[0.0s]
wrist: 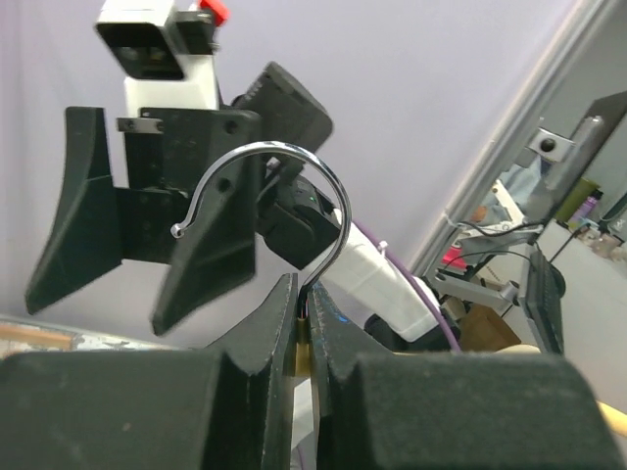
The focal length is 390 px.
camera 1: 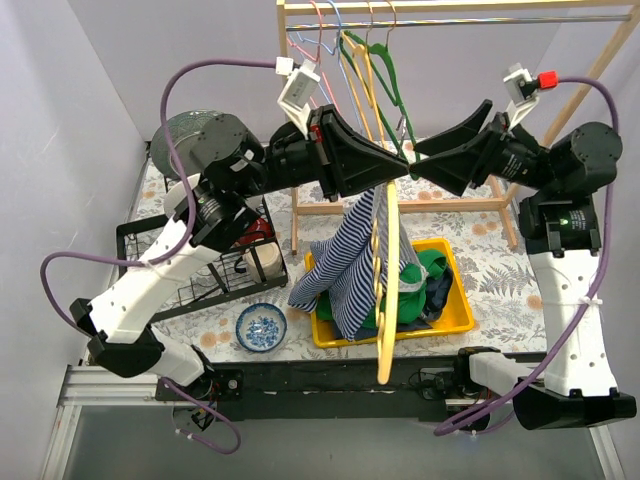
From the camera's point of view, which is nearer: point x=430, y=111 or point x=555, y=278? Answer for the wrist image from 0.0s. point x=430, y=111
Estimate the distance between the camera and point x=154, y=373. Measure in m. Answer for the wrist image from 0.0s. 0.03
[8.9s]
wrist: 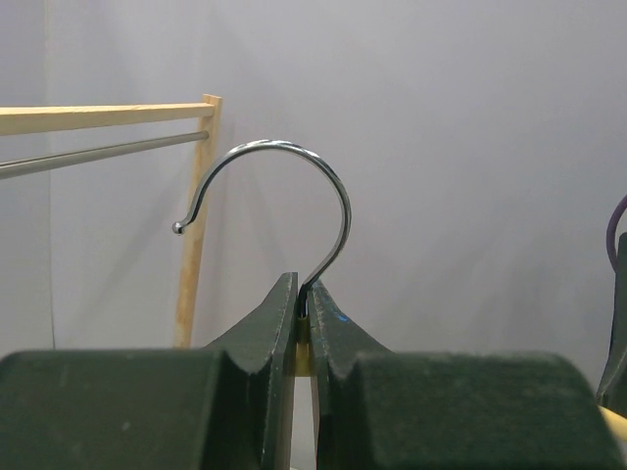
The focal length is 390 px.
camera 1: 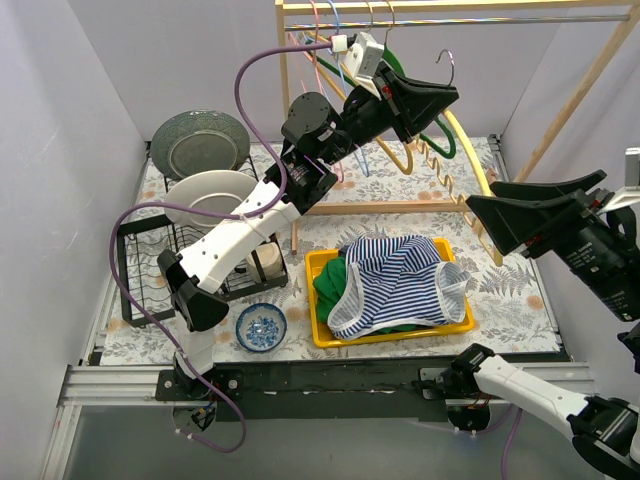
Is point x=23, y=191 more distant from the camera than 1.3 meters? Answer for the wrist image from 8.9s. No.
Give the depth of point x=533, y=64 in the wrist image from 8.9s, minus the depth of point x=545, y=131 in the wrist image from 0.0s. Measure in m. -0.18
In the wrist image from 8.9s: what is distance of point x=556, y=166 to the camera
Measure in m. 0.48
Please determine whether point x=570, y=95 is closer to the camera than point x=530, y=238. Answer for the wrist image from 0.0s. No.
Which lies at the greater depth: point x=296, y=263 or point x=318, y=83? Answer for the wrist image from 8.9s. point x=296, y=263
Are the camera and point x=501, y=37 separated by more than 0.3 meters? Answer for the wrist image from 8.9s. Yes.
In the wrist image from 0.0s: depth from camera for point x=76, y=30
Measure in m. 0.50
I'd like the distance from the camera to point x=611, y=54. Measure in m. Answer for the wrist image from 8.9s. 0.43
